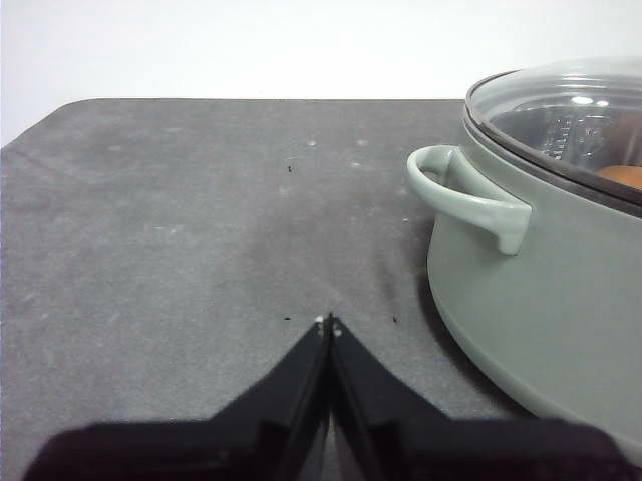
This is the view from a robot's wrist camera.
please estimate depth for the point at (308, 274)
Looks like 13.6 inches.
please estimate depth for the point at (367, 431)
Looks like 2.9 inches.
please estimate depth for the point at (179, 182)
Looks like 18.5 inches.
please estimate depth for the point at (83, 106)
Looks like 26.4 inches.
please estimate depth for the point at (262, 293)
Looks like 12.8 inches.
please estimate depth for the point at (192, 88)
Looks like 28.0 inches.
